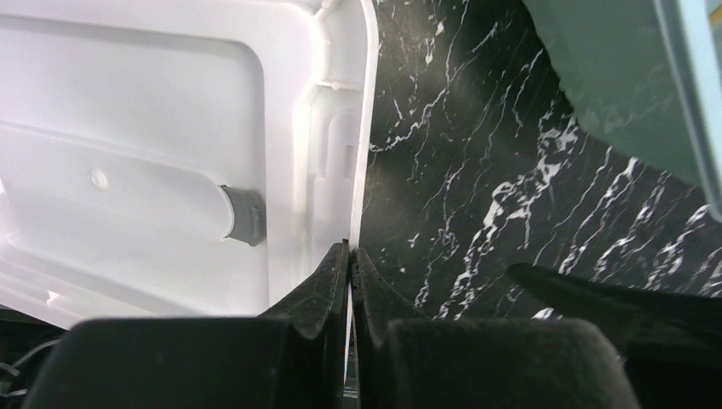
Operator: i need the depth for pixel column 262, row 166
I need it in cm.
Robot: 15.9 cm
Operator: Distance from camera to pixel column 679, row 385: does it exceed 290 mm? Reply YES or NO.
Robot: NO
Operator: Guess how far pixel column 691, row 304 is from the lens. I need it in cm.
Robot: 14.8 cm
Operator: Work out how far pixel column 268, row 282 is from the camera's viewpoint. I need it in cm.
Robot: 18.9 cm
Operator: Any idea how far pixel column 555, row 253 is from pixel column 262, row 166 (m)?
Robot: 0.375 m
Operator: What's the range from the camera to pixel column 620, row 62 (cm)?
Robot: 22.1 cm
